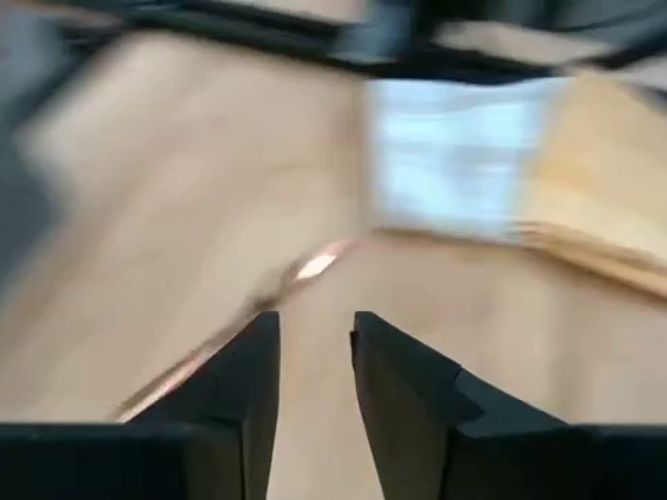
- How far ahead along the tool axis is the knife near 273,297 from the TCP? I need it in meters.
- 0.233 m
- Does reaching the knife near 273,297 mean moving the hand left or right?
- Left
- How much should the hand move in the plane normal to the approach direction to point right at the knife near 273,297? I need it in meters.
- 0.017 m to the left; 0.101 m down
